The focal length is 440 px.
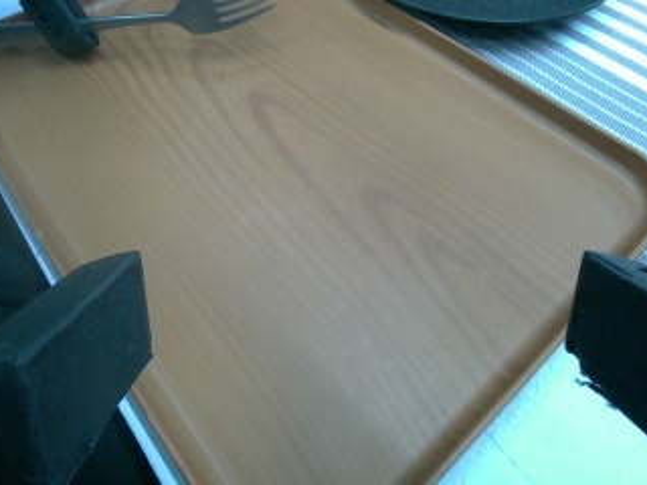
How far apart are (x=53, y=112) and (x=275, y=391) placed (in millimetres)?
218

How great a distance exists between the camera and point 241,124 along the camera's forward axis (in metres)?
0.26

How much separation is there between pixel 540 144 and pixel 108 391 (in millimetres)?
251

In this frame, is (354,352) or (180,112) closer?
(354,352)

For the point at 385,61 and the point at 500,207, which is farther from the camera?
the point at 385,61

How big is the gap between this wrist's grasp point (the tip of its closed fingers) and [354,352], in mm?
84

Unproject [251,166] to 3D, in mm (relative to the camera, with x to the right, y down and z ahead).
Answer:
(-39, -42, 241)

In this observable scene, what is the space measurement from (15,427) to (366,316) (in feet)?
0.50

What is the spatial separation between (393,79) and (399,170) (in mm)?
76

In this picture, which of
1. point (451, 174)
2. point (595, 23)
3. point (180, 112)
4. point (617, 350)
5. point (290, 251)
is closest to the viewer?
point (617, 350)

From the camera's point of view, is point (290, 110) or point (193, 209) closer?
point (193, 209)

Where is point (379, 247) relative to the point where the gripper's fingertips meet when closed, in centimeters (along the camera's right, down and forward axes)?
(2.0, -0.4, 10.2)

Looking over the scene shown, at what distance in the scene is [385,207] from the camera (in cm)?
22.7

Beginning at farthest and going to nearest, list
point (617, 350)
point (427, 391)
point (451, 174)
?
1. point (451, 174)
2. point (427, 391)
3. point (617, 350)

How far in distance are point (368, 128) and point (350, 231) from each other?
7.3cm

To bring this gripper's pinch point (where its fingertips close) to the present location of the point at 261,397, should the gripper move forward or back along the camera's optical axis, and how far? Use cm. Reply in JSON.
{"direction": "forward", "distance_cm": 6.4}

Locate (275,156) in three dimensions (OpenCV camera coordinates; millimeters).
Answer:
(-27, -48, 245)

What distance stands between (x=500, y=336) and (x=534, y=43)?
0.22 meters

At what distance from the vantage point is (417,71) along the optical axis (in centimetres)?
28.3

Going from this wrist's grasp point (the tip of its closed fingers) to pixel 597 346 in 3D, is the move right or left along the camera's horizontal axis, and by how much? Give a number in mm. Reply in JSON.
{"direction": "right", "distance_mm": 47}

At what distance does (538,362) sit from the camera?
0.17 metres

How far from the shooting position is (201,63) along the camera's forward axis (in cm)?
28.8

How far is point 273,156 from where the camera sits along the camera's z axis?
0.24m

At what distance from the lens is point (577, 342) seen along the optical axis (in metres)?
0.09

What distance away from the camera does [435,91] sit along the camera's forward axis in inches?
10.77

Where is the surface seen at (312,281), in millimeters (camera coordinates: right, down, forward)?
(-5, 18, 204)

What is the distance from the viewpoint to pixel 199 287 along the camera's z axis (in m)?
0.20
